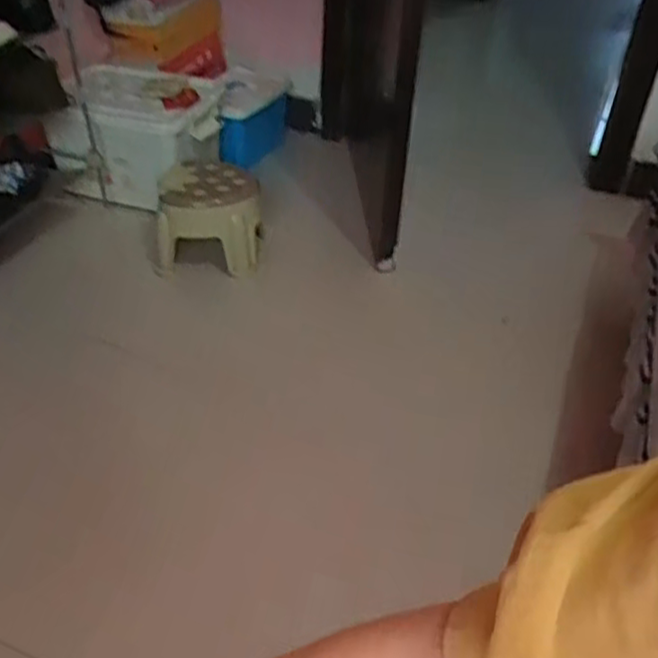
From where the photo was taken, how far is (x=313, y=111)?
229.3 centimetres

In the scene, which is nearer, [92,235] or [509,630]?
[509,630]

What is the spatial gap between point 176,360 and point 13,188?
1.809 ft

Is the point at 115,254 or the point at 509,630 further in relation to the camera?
the point at 115,254

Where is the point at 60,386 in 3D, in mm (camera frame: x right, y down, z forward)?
(-627, 135, 1633)

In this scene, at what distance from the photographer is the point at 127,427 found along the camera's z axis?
173.8 centimetres

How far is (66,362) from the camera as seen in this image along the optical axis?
5.298 ft

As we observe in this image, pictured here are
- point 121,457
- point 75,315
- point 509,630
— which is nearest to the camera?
point 509,630

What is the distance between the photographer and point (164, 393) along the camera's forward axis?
1.718m

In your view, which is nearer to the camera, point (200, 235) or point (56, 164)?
point (200, 235)

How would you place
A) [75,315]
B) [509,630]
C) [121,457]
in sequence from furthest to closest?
[121,457] > [75,315] > [509,630]

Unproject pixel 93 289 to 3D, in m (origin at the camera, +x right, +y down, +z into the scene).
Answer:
(-0.540, -0.090, 1.607)

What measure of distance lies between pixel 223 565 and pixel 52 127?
1.229 m

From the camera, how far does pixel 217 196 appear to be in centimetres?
167.2

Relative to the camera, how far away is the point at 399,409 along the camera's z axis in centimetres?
173.1

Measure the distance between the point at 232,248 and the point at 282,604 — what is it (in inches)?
38.20

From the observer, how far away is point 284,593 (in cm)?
186.7

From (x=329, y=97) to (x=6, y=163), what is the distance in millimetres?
976

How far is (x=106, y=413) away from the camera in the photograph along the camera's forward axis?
170.0 centimetres

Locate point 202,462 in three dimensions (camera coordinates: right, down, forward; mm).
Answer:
(-333, 351, 1841)

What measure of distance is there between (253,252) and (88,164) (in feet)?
1.724

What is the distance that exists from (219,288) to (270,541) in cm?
74.0

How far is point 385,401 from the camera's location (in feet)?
5.643
